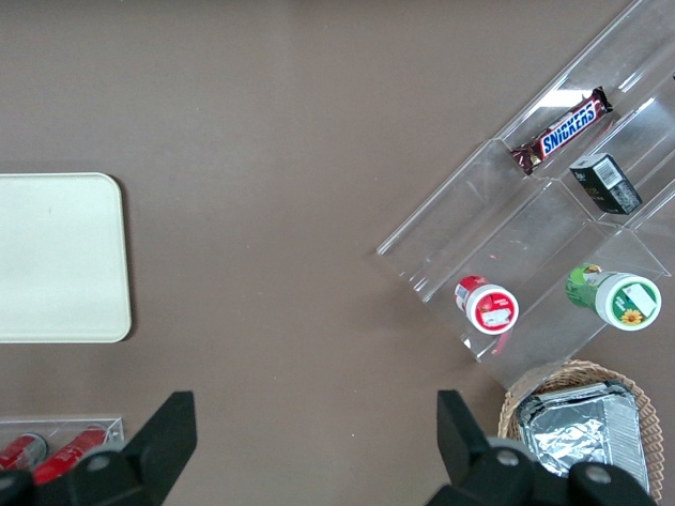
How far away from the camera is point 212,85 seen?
23.45 inches

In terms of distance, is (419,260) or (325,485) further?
(325,485)

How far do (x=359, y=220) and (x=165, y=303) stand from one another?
1.043 ft

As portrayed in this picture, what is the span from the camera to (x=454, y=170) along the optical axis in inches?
23.30

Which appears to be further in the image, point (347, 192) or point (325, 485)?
point (325, 485)

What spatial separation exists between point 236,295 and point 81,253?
0.783 feet

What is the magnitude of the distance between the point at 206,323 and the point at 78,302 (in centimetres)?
19.6

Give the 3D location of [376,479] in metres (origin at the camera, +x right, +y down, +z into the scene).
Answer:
(0.060, 0.355, 0.671)

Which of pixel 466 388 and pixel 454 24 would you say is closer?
pixel 454 24

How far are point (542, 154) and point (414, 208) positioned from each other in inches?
6.94

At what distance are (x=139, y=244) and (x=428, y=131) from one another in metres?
0.450

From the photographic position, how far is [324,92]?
587 mm

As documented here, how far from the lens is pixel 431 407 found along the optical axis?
64.9 cm

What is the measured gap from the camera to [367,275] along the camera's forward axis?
623 mm

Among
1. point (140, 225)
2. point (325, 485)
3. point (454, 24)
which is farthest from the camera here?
point (325, 485)

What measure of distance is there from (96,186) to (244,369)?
345mm

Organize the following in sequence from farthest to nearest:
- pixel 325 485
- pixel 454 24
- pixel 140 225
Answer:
pixel 325 485
pixel 140 225
pixel 454 24

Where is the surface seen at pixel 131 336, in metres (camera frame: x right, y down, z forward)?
(-0.315, 0.127, 0.659)

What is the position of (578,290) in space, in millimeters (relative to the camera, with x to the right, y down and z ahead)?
(253, 39, 444)

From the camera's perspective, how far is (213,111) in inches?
23.64

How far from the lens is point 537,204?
59.0 cm

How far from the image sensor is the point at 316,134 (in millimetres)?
597

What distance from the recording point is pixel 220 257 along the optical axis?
0.631 metres
